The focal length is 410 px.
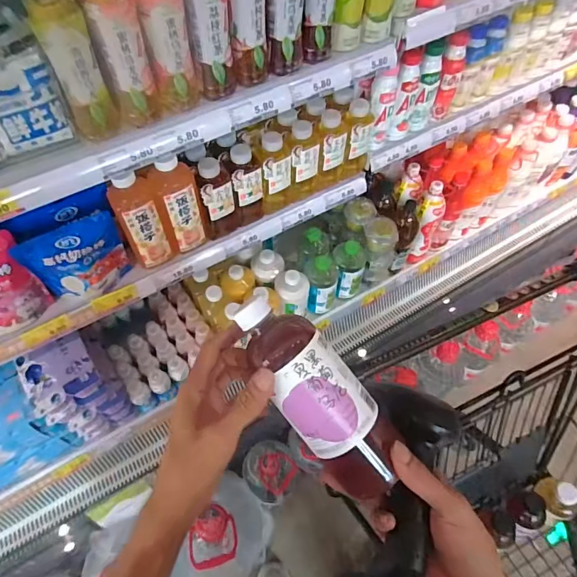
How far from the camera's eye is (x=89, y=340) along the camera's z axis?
97.1 centimetres

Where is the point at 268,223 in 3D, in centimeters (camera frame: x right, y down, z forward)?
(-4.6, -14.6, 91.0)

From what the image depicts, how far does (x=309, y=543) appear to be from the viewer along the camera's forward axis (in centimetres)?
120.9

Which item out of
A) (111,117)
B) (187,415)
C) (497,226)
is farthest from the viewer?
(497,226)

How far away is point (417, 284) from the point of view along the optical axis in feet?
4.36

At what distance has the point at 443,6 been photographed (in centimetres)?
71.9

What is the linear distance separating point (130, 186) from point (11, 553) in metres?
0.95

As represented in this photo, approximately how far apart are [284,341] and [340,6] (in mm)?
565

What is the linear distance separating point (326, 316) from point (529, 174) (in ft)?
2.47

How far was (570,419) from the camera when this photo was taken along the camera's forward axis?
0.88m

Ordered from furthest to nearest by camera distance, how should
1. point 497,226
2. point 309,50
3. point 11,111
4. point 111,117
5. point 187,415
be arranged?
point 497,226
point 309,50
point 111,117
point 11,111
point 187,415

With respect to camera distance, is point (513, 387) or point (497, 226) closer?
point (513, 387)

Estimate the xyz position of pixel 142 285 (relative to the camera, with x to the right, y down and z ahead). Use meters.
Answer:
(-0.299, -0.008, 0.822)

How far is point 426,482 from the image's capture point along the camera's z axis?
337mm

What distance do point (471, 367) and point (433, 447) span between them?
108.3 cm

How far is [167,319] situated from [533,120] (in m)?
1.23

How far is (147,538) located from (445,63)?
96.9 centimetres

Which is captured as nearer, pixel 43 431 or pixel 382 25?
pixel 382 25

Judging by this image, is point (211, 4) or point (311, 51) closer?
point (211, 4)

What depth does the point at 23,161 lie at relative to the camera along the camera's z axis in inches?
20.99

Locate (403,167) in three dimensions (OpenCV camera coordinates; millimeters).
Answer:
(318, -342, 1160)

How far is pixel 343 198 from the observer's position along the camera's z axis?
0.97 metres

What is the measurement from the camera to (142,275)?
82.8cm
